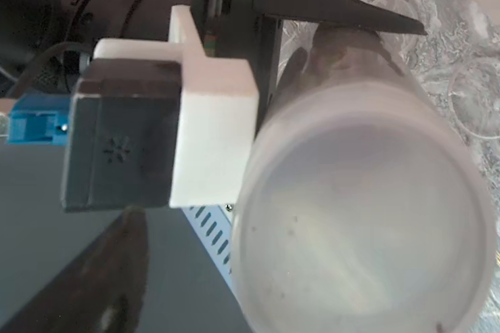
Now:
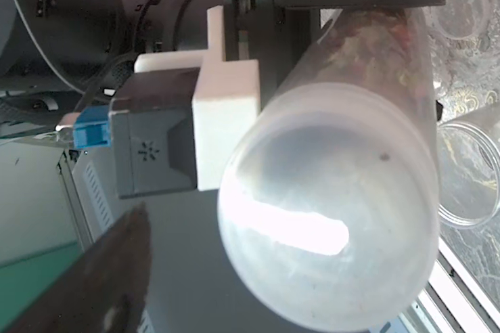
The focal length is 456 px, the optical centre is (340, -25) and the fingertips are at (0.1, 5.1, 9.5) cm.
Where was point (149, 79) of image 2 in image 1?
[118, 66]
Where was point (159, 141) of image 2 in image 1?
[132, 138]
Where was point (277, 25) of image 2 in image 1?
[253, 31]
